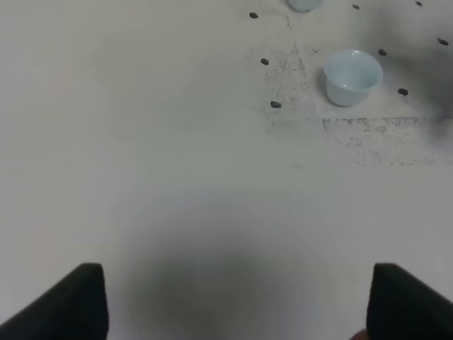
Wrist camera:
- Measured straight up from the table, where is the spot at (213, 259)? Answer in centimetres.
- Its height is 0.0 cm.
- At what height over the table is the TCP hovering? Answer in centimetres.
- The tips are 20.8 cm up.
